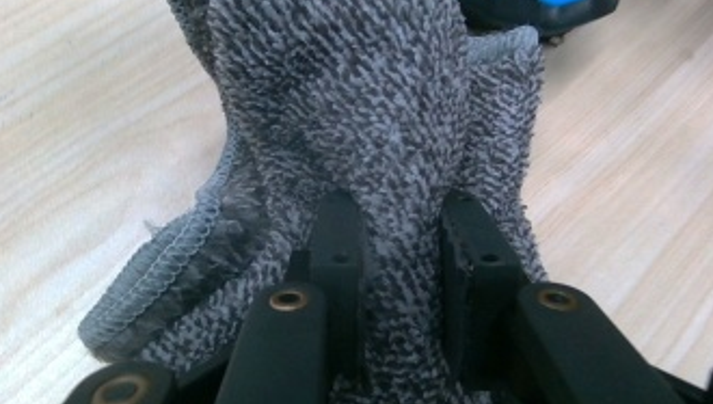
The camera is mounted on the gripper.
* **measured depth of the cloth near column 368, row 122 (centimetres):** 7.9
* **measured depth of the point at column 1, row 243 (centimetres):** 14.2
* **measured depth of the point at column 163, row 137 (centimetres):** 15.8
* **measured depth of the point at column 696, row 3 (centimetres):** 20.8
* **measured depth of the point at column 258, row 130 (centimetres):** 8.4
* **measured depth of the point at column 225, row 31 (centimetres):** 7.4
